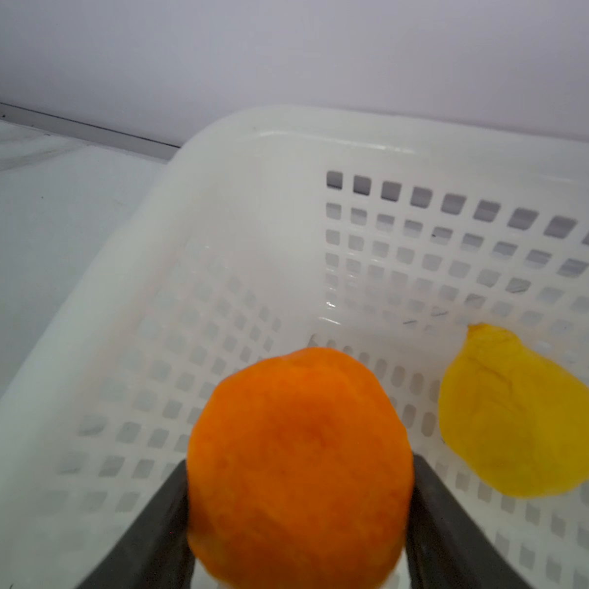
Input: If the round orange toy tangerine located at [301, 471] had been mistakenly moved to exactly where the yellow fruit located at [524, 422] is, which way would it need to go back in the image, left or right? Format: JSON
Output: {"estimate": "left"}
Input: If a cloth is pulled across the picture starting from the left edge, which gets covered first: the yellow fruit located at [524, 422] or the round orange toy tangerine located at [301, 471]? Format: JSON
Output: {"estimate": "the round orange toy tangerine"}
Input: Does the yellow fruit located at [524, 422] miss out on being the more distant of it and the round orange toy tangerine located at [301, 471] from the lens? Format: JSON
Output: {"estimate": "no"}
